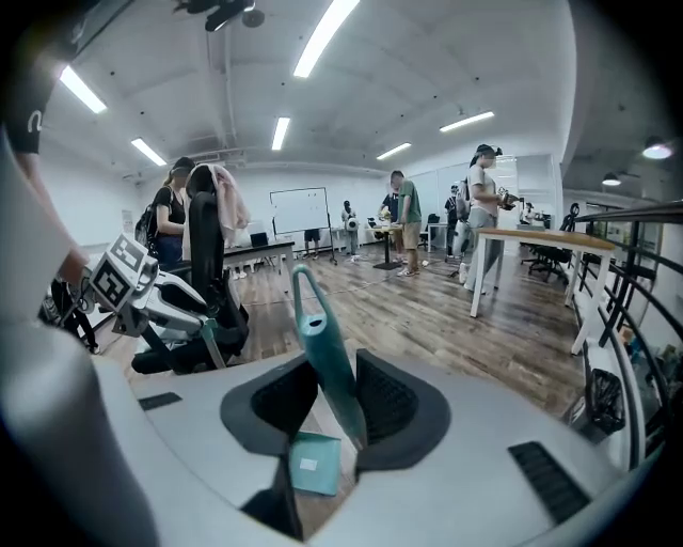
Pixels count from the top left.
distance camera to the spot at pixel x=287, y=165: 13 ft
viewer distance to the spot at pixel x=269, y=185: 14 ft
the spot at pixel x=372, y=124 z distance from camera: 12 ft
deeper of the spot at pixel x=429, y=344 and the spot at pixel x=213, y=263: the spot at pixel x=429, y=344
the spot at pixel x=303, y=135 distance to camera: 12 ft
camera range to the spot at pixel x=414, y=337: 4 ft
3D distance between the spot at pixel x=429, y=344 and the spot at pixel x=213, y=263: 5 ft
